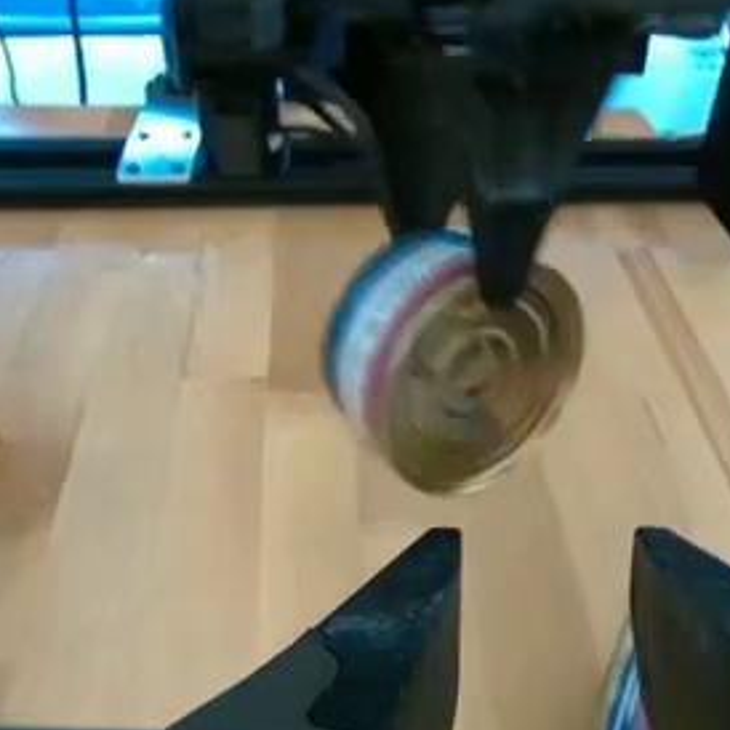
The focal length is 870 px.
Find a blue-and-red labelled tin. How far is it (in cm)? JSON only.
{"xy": [448, 368], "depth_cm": 26.1}
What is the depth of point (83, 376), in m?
0.463
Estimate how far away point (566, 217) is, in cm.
63.3
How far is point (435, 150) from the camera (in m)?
0.277
